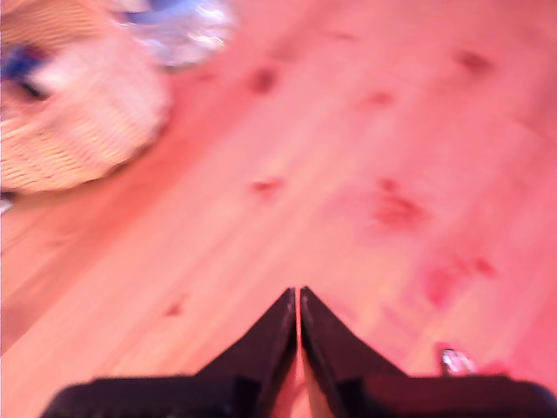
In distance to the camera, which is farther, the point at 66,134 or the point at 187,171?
the point at 187,171

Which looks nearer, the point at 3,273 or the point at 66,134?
the point at 66,134

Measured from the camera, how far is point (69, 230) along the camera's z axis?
0.418 m

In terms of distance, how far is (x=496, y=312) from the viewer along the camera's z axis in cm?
32.7

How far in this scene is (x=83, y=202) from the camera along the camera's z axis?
43.3 cm

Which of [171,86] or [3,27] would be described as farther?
[171,86]

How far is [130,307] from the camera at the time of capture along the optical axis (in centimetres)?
37.0

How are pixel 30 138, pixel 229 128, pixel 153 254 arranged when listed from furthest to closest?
pixel 229 128, pixel 153 254, pixel 30 138

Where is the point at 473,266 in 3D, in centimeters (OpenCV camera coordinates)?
(16.6, 4.6, 34.6)

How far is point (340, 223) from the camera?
0.381 m

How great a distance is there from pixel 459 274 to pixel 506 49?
0.283 metres

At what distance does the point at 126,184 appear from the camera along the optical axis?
0.436 metres

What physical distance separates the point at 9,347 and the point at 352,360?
40.3cm

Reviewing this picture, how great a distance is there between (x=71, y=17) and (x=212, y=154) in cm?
20.4

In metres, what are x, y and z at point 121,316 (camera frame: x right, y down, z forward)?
(-0.151, 0.095, 0.367)

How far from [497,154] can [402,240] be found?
0.443 ft

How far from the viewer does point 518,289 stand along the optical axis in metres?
0.333

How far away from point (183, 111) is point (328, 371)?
441 millimetres

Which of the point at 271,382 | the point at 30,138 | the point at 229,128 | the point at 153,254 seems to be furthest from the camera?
the point at 229,128

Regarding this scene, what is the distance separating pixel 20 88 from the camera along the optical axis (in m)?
0.410

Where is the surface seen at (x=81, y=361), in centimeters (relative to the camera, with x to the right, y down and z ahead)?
(-18.1, 13.2, 35.3)

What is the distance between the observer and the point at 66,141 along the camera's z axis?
1.150 ft

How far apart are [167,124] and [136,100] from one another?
64 millimetres
